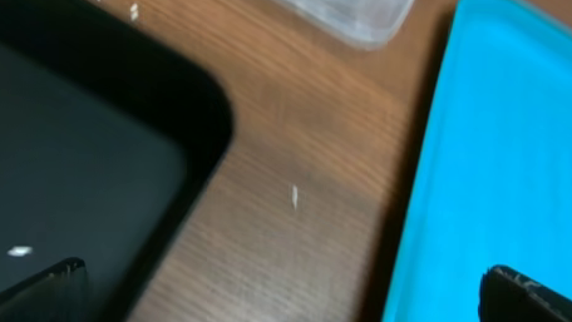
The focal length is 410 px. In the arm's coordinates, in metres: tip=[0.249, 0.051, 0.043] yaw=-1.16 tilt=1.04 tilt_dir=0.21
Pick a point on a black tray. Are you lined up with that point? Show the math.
Black tray: pixel (63, 123)
Where the gripper would land, going straight down: (230, 314)
Error right in the picture ≈ -0.071 m
Error up in the picture ≈ 0.063 m
Picture right, in the arm's axes = (cos(yaw), sin(yaw)) = (cos(-1.16), sin(-1.16)) = (0.399, -0.917)
Picture up, in the arm's axes = (-sin(yaw), cos(yaw)) = (0.917, 0.399)
Move = error right × picture right + error up × picture up = -0.071 × (0.399, -0.917) + 0.063 × (0.917, 0.399) = (0.029, 0.090) m
New position = tip + move = (0.249, 0.051) + (0.029, 0.090) = (0.278, 0.141) m
Length of the move = √(0.029² + 0.090²) = 0.095 m
Lined up (within 0.02 m)? 0.095 ≥ 0.02, so no
